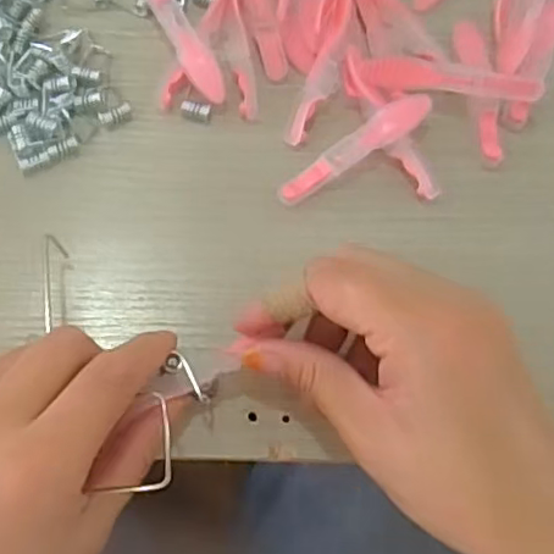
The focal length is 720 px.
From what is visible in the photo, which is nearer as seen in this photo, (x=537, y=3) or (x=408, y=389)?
(x=408, y=389)

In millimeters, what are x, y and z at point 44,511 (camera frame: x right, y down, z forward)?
(-72, 72, 220)

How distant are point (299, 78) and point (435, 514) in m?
0.199

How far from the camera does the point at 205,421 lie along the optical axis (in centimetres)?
29.0

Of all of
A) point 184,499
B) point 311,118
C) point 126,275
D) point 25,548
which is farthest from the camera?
point 184,499

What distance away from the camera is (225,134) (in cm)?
32.8

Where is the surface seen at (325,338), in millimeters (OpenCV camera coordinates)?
(17, 23, 282)

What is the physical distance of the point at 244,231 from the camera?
31.6cm

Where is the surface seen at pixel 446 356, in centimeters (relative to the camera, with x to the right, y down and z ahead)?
(5.1, 2.4, 23.2)

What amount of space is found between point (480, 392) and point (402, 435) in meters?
0.029

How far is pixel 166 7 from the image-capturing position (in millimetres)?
323

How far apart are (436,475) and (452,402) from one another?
2.5 cm

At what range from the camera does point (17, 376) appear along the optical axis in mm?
232

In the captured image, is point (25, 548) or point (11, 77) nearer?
point (25, 548)

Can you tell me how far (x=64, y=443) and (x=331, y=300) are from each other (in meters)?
0.098

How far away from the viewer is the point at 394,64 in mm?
332

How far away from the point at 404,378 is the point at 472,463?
3.1 cm

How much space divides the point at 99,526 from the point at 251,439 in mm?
70

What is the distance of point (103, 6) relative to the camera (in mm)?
340

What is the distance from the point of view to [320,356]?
26.0 cm

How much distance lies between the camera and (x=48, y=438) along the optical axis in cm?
22.0

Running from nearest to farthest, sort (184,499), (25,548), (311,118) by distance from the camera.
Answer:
(25,548)
(311,118)
(184,499)

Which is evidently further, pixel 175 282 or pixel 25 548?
pixel 175 282
